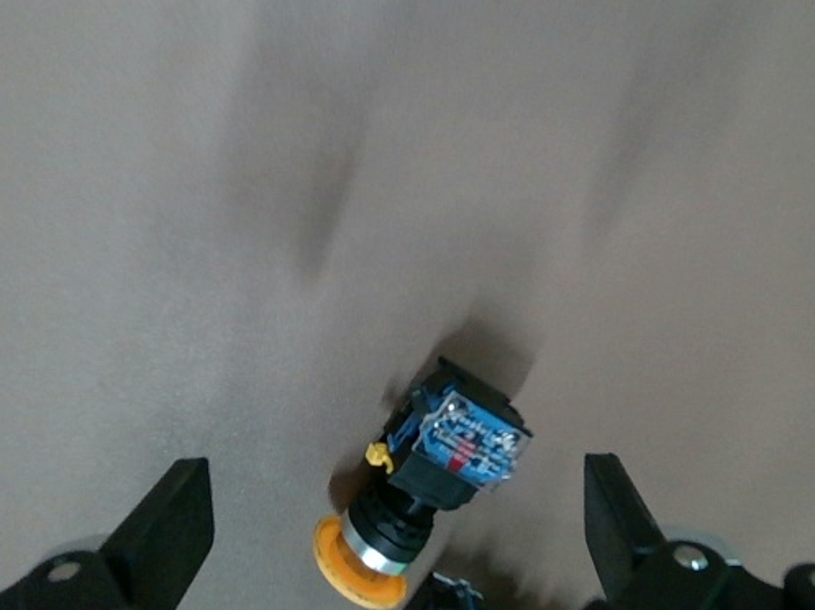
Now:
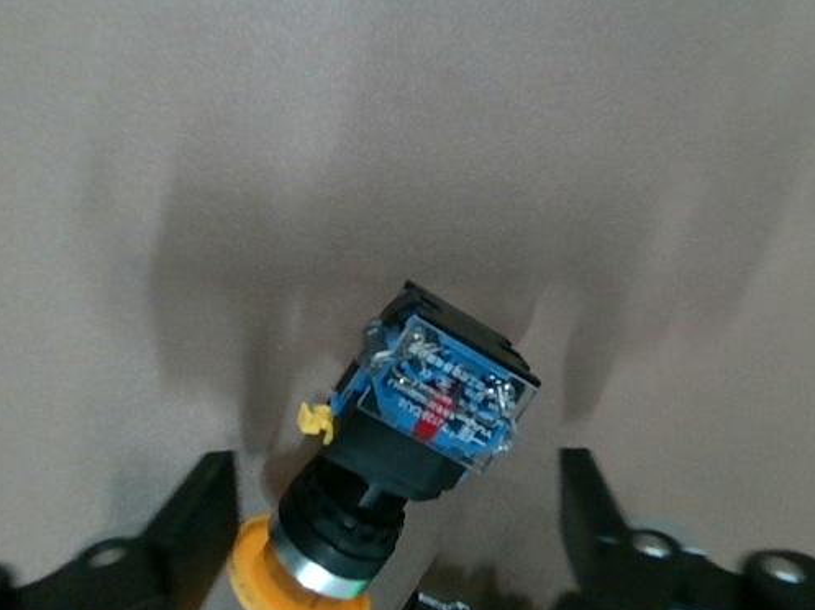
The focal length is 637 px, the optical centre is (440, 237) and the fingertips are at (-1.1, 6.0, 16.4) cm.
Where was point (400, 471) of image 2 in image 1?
[437, 492]
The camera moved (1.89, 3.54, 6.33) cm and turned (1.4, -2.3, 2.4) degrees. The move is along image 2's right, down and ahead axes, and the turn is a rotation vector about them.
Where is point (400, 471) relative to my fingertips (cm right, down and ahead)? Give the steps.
In image 1: (437, 492)
Lens distortion: small
Without the rotation = (437, 492) rotated by (-1.4, 2.3, -2.4) degrees = (474, 510)
Shift in x = 474 - 400 = 74 px
Pixels from centre = 474 - 440 = 34 px
Depth = (focal length × move right - pixels from centre × move ahead) / shift = (637 × 1.89 - 34 × 6.33) / 74 = (1203.93 - 215.22) / 74 = 988.71 / 74 = 13.4 cm
Right of the camera = (x - centre x) × depth / focal length = (400 - 440) × 13.4 / 637 = -0.8 cm
Down from the camera = (y - centre y) × depth / focal length = (471 - 237) × 13.4 / 637 = 4.9 cm
From the fingertips = (right, down, depth) - fingertips = (-0.8, 4.9, 13.4) - (-1.1, 6.0, 16.4) = (0.3, -1.1, -3.0) cm
Between the fingers? maybe
